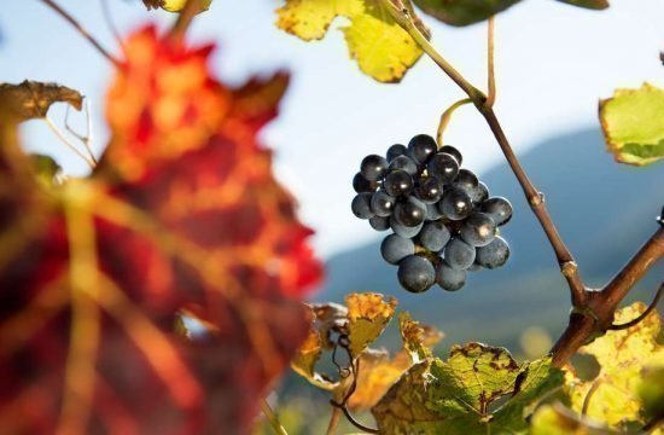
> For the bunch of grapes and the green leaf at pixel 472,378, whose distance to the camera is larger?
the bunch of grapes
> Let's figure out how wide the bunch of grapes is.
approximately 65 mm
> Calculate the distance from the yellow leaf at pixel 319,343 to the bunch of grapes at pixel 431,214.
approximately 70 mm
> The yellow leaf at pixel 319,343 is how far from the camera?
approximately 564 mm
